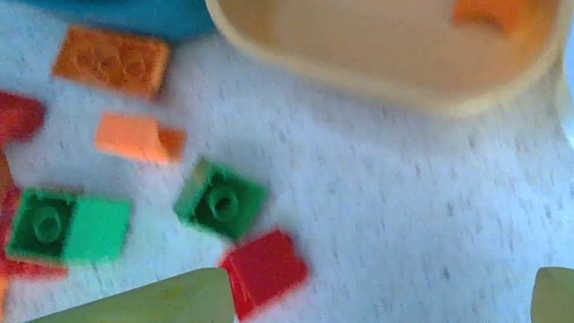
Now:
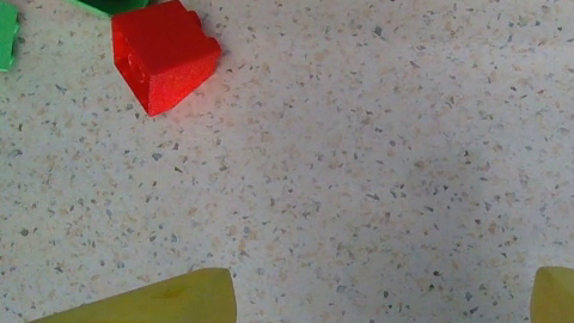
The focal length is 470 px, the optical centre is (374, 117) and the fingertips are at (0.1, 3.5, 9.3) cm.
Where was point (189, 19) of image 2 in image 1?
[285, 244]
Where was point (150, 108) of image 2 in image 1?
[243, 319]
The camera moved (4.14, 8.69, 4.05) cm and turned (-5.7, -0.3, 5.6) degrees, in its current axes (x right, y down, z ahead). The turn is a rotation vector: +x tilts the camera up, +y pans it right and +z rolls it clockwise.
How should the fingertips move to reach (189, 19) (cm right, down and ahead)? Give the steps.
Match in image 1: (285, 244)
Lens distortion: small
Corrected for the turn = (285, 244) rotated by (5.7, 0.3, -5.6) degrees = (300, 203)
Disparity in y = 203 - 19 = 184 px
Pixels from centre = 203 - 117 = 86 px
Depth = (focal length * move down - pixels from centre * move ahead) / disparity = (470 * 8.69 - 86 * 4.05) / 184 = (4084.3 - 348.3) / 184 = 3736 / 184 = 20.3 cm
Right of the camera = (x - centre x) * depth / focal length = (189 - 374) * 20.3 / 470 = -8.0 cm
Down from the camera = (y - centre y) * depth / focal length = (19 - 117) * 20.3 / 470 = -4.2 cm
Offset = (right, down, depth) - fingertips = (-8.0, -4.2, 20.3) - (0.1, 3.5, 9.3) = (-8.1, -7.7, 11.0) cm
Between the fingers? no
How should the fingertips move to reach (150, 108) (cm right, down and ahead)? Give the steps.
Match in image 1: (243, 319)
Lens distortion: small
Corrected for the turn = (243, 319) rotated by (5.7, 0.3, -5.6) degrees = (268, 277)
Disparity in y = 277 - 108 = 169 px
Pixels from centre = 277 - 117 = 160 px
Depth = (focal length * move down - pixels from centre * move ahead) / disparity = (470 * 8.69 - 160 * 4.05) / 169 = (4084.3 - 648) / 169 = 3436.3 / 169 = 20.3 cm
Right of the camera = (x - centre x) * depth / focal length = (150 - 374) * 20.3 / 470 = -9.7 cm
Down from the camera = (y - centre y) * depth / focal length = (108 - 117) * 20.3 / 470 = -0.4 cm
Offset = (right, down, depth) - fingertips = (-9.7, -0.4, 20.3) - (0.1, 3.5, 9.3) = (-9.8, -3.9, 11.0) cm
Between the fingers? no
